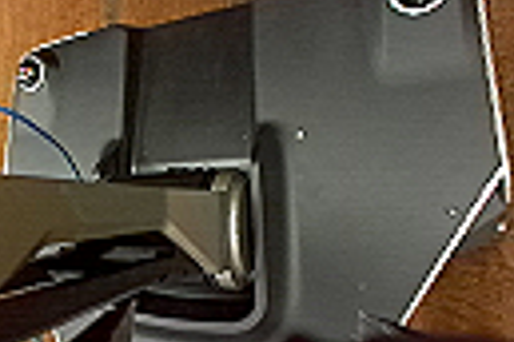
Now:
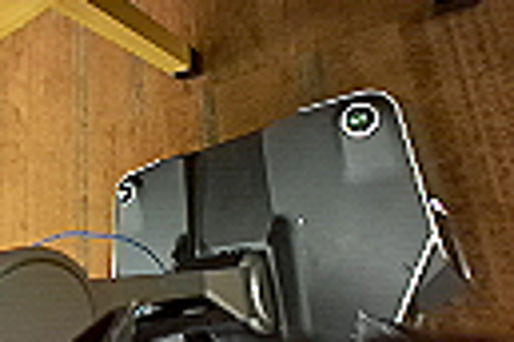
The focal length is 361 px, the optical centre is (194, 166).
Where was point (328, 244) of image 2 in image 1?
[338, 169]
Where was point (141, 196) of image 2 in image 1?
[53, 80]
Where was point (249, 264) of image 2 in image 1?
[225, 187]
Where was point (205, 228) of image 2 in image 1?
[147, 136]
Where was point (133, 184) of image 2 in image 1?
[42, 62]
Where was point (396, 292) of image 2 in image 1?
[432, 242]
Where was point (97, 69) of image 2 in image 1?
out of view
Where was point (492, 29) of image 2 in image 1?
out of view
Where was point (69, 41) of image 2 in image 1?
out of view
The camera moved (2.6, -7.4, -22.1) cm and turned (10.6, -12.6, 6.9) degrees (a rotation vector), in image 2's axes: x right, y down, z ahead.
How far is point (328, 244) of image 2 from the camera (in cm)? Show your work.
Match in image 1: (338, 169)
Lens distortion: small
Corrected for the turn = (338, 169) rotated by (-10.6, 12.6, -6.9) degrees = (447, 216)
Disparity in x = 447 - 328 = 119 px
Pixels from centre = 447 - 194 = 253 px
Depth = (focal length · move right - pixels from centre · move ahead) / disparity = (361 · 2.6 - 253 · (-22.1)) / 119 = (938.6 - (-5591.3)) / 119 = 6529.9 / 119 = 54.9 cm
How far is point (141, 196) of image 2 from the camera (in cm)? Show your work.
Match in image 1: (53, 80)
Lens distortion: small
Corrected for the turn = (53, 80) rotated by (-10.6, 12.6, -6.9) degrees = (136, 163)
Disparity in y = 163 - 196 = -33 px
Pixels from centre = 163 - 166 = -3 px
Depth = (focal length · move down - pixels from centre · move ahead) / disparity = (361 · (-7.4) - (-3) · (-22.1)) / (-33) = (-2671.4 - 66.3) / (-33) = -2737.7 / (-33) = 83.0 cm
